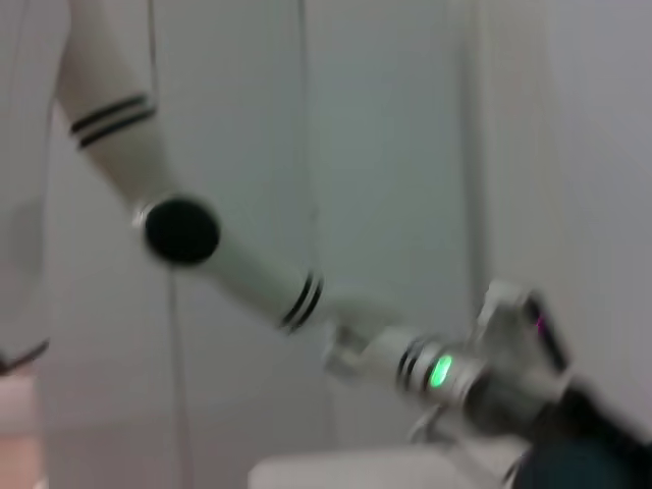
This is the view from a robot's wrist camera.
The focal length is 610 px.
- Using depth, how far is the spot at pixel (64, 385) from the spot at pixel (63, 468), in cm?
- 21cm
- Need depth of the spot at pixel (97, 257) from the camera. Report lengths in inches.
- 60in
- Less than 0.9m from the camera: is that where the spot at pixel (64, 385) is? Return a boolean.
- false
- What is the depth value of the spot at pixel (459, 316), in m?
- 1.48m
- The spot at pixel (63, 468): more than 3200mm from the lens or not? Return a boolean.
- false
